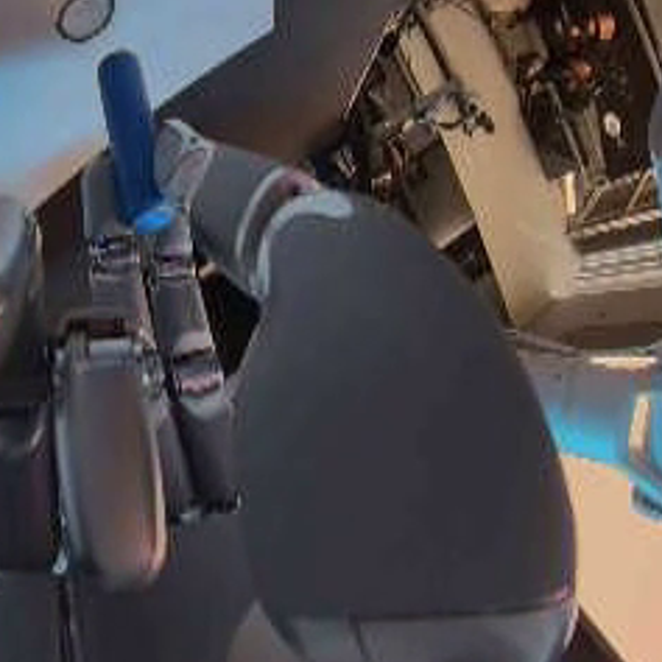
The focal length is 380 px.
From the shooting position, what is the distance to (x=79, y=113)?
0.137 meters

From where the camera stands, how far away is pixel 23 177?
0.143m

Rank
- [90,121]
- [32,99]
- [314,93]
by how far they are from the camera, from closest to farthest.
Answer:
[32,99]
[90,121]
[314,93]

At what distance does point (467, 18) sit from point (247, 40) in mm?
2973

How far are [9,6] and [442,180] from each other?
1575mm

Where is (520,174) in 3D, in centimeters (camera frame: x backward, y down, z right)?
(-271.2, -94.3, 153.3)

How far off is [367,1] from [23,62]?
245mm

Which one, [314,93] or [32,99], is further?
[314,93]

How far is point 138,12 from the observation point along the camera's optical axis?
111 mm

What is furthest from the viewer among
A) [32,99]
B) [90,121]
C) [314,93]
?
[314,93]

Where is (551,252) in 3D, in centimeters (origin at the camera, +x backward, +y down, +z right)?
(-289.8, -48.2, 187.4)

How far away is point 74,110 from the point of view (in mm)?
132

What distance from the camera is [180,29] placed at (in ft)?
0.458

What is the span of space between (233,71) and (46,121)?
128 mm

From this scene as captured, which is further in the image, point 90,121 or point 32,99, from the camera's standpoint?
point 90,121

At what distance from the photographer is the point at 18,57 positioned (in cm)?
8.2

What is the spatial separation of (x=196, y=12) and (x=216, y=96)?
3.86 inches

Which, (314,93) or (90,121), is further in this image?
(314,93)

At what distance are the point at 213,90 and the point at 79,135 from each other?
0.325ft

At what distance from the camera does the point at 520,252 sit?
9.408 ft

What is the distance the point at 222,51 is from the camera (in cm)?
18.3

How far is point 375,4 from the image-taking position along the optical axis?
0.256m

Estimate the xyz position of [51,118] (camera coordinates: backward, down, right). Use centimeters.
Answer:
(-12.4, -7.5, -12.2)
